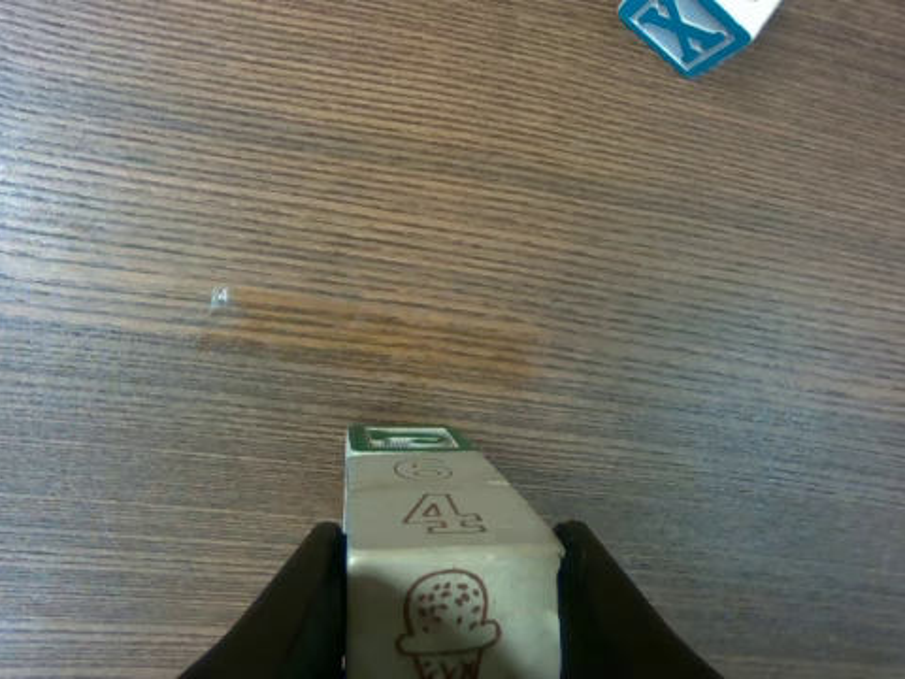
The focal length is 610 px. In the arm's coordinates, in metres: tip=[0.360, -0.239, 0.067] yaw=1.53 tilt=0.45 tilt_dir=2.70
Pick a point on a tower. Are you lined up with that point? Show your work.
Tower: at (438, 585)
Spot straight below the gripper: (447, 557)
Error right in the picture ≈ -0.004 m
Error up in the picture ≈ 0.002 m
Picture right, in the arm's axes = (cos(yaw), sin(yaw)) = (cos(1.53), sin(1.53)) = (0.041, 0.999)
Picture up, in the arm's axes = (-sin(yaw), cos(yaw)) = (-0.999, 0.041)
Move = error right · picture right + error up · picture up = -0.004 · (0.041, 0.999) + 0.002 · (-0.999, 0.041) = (-0.002, -0.004) m
New position = tip + move = (0.360, -0.239) + (-0.002, -0.004) = (0.358, -0.243) m
Distance to move = √((-0.002)² + (-0.004)²) = 0.004 m
Lined up (within 0.02 m)? 0.004 < 0.02, so yes
